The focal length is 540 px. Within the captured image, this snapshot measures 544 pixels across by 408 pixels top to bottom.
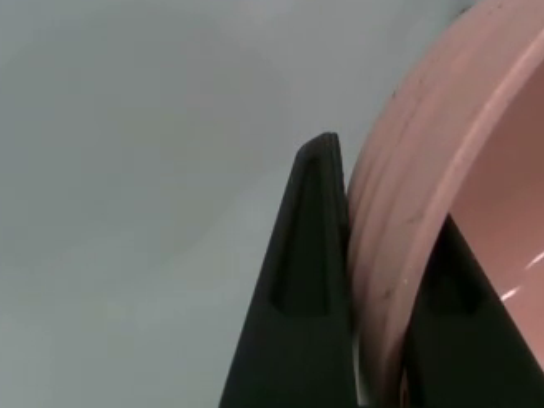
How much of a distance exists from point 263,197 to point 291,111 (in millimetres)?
59

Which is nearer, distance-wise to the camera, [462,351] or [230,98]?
[462,351]

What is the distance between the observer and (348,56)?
0.856 feet

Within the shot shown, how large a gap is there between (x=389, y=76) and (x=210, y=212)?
0.121m

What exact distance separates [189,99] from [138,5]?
1.95 inches

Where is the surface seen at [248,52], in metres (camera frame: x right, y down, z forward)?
(-0.010, -0.066, 0.235)

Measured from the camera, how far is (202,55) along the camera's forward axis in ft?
0.743

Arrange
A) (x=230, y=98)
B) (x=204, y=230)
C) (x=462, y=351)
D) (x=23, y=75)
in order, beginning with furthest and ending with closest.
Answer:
(x=204, y=230) > (x=230, y=98) > (x=23, y=75) > (x=462, y=351)

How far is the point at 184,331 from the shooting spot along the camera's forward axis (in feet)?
1.216

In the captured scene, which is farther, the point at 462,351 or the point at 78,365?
the point at 78,365

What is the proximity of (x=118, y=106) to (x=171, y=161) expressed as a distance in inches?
1.65

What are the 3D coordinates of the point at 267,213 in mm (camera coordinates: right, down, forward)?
(-2, 6, 321)

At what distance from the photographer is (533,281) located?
0.166 metres

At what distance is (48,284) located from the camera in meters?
0.285

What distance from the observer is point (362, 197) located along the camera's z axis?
98mm

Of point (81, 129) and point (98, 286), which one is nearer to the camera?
point (81, 129)

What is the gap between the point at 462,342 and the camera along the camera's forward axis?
7.4 centimetres

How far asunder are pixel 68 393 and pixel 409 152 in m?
0.339

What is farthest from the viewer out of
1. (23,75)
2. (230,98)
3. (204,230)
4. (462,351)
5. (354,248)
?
(204,230)

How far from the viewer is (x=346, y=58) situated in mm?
261

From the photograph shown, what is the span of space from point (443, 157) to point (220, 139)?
0.640ft

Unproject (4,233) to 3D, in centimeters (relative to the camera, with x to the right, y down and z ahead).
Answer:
(-11.8, 1.3, 25.1)

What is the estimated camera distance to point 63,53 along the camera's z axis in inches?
7.97
